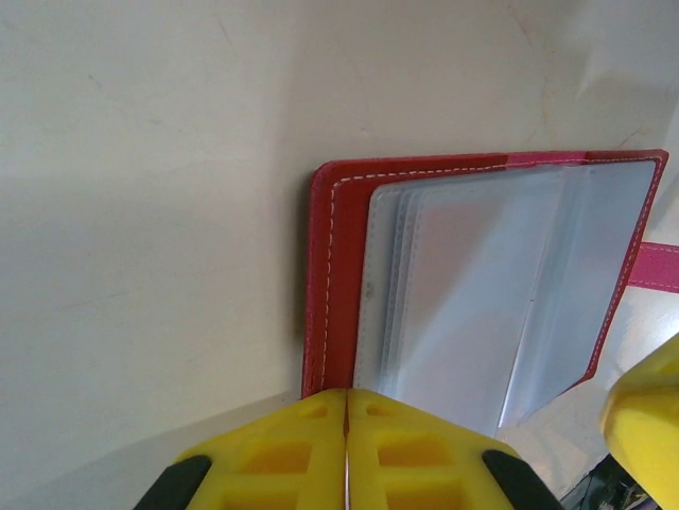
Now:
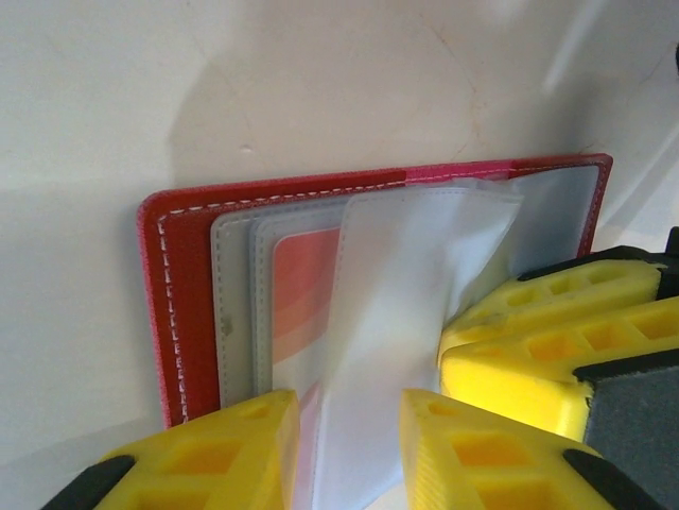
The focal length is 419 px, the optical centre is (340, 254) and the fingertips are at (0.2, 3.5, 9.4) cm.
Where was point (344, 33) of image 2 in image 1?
[447, 24]
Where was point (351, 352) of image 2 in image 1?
[427, 338]
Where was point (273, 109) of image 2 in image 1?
[387, 94]
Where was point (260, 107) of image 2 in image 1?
[378, 92]
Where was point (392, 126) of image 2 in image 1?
[478, 112]
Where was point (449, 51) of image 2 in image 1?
[528, 41]
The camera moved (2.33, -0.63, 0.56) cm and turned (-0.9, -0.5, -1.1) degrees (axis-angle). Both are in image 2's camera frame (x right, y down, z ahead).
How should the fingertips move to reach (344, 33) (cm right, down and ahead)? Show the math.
In image 1: (447, 24)
Lens distortion: small
Without the rotation = (447, 24) rotated by (0.9, 0.5, 1.1) degrees = (456, 17)
Shift in x = 456 - 344 = 112 px
Pixels from centre = 456 - 340 = 116 px
Depth = (focal length * move right - pixels from centre * move ahead) / shift = (419 * 2.33 - 116 * 0.56) / 112 = (976.27 - 64.96) / 112 = 911.31 / 112 = 8.1 cm
Right of the camera = (x - centre x) * depth / focal length = (344 - 340) * 8.1 / 419 = 0.1 cm
Down from the camera = (y - centre y) * depth / focal length = (33 - 254) * 8.1 / 419 = -4.3 cm
Offset = (right, down, depth) - fingertips = (0.1, -4.3, 8.1) - (0.2, 3.5, 9.4) = (-0.1, -7.8, -1.3) cm
Between the fingers? no
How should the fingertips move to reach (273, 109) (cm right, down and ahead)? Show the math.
In image 1: (387, 94)
Lens distortion: small
Without the rotation = (387, 94) rotated by (0.9, 0.5, 1.1) degrees = (394, 87)
Shift in x = 394 - 273 = 121 px
Pixels from centre = 394 - 340 = 54 px
Depth = (focal length * move right - pixels from centre * move ahead) / shift = (419 * 2.33 - 54 * 0.56) / 121 = (976.27 - 30.24) / 121 = 946.03 / 121 = 7.8 cm
Right of the camera = (x - centre x) * depth / focal length = (273 - 340) * 7.8 / 419 = -1.2 cm
Down from the camera = (y - centre y) * depth / focal length = (109 - 254) * 7.8 / 419 = -2.7 cm
Offset = (right, down, depth) - fingertips = (-1.2, -2.7, 7.8) - (0.2, 3.5, 9.4) = (-1.4, -6.2, -1.6) cm
Between the fingers? no
